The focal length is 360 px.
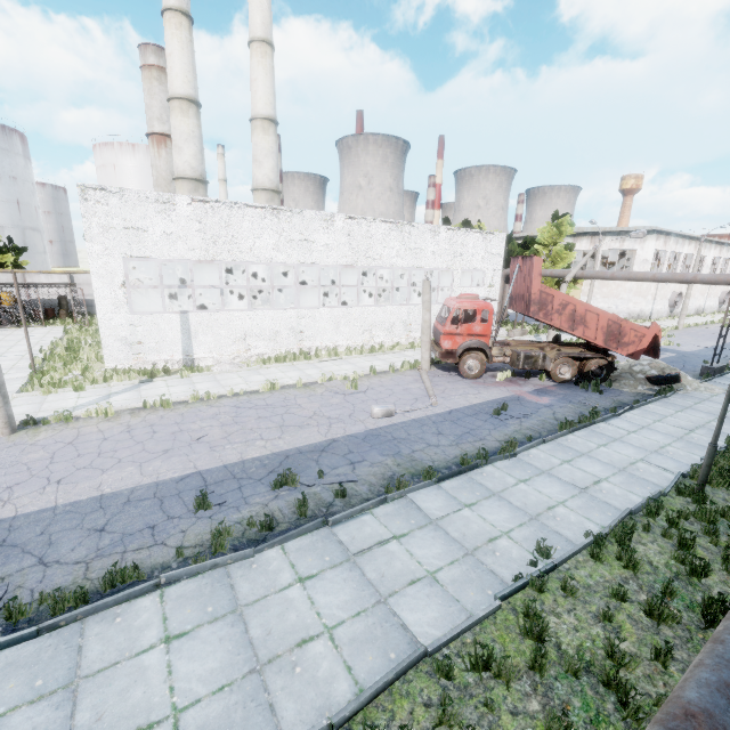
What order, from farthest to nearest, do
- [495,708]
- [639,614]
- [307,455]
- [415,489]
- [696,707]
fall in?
[307,455] → [415,489] → [639,614] → [495,708] → [696,707]

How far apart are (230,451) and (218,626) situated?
5420mm

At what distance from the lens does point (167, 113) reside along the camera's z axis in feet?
224

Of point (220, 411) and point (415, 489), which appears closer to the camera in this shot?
point (415, 489)

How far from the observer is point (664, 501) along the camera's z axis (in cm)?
868

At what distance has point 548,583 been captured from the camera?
19.7ft

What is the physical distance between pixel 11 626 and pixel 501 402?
47.7ft

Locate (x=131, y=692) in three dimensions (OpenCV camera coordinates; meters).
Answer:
(-2.87, 4.03, 4.49)

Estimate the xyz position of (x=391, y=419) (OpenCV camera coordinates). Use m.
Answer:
(0.94, 1.91, 12.85)

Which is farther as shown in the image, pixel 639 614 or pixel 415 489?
pixel 415 489

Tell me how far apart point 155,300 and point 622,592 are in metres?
36.3

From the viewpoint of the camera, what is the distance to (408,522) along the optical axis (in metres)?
7.65

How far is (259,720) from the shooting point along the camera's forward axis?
4262 mm

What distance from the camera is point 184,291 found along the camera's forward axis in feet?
100

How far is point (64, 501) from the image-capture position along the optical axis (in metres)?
7.96

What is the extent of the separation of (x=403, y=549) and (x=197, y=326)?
15277 millimetres

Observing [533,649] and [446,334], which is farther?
[446,334]

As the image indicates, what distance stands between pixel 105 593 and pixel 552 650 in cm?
682

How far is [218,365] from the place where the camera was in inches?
713

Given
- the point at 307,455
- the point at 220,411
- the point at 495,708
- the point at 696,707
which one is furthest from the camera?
the point at 220,411

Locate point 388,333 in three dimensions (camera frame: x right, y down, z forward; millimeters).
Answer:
(1565, -2099, 24422)

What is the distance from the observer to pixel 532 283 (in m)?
16.3

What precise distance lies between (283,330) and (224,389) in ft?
20.6
